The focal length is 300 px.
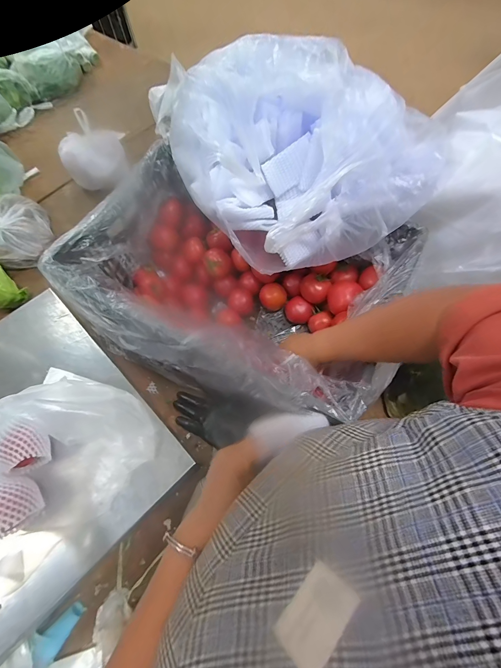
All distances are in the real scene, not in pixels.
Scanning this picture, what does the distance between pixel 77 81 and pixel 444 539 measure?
1.84 metres

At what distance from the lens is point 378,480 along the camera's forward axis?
0.22 metres

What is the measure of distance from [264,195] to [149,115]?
89.0cm

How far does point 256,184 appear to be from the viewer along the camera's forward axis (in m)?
0.59

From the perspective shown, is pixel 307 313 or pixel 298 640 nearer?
pixel 298 640

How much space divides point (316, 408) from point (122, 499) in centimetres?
33.5

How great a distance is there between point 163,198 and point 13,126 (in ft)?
3.18

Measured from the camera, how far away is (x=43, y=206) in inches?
38.30

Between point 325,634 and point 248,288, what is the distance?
0.64m

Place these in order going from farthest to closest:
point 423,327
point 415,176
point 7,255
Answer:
point 7,255 > point 415,176 > point 423,327

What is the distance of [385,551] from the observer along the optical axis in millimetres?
184

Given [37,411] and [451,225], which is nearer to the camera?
[37,411]

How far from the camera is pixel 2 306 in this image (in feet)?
2.45

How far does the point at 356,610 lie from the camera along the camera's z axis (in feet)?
0.56

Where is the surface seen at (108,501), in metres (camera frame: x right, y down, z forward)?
(-0.220, 0.261, 0.465)

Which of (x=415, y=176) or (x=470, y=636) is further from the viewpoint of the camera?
(x=415, y=176)

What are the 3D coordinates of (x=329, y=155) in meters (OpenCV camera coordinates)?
(0.133, -0.301, 0.507)

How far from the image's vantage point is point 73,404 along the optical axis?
1.421 feet

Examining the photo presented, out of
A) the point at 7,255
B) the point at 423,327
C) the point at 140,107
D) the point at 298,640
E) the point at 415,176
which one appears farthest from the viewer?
the point at 140,107

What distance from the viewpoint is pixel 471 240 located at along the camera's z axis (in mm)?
591

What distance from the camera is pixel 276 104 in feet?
1.96

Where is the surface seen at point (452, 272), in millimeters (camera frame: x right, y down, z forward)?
(436, -132, 638)

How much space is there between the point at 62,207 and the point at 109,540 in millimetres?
992
